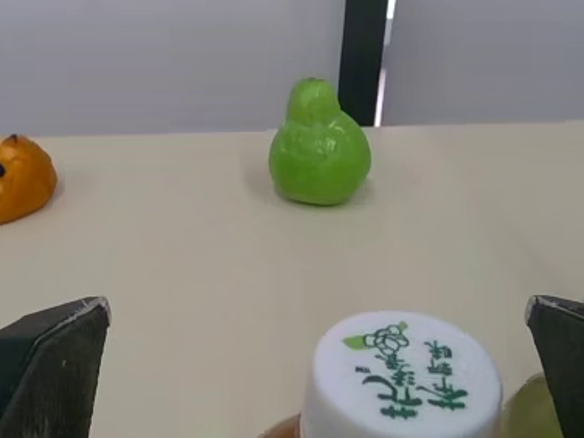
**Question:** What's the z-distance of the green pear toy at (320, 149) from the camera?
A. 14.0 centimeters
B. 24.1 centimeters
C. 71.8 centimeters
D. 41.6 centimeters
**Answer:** D. 41.6 centimeters

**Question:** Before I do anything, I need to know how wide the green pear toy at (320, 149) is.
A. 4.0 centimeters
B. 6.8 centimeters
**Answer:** B. 6.8 centimeters

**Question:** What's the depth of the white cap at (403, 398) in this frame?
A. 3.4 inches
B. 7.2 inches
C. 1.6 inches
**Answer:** A. 3.4 inches

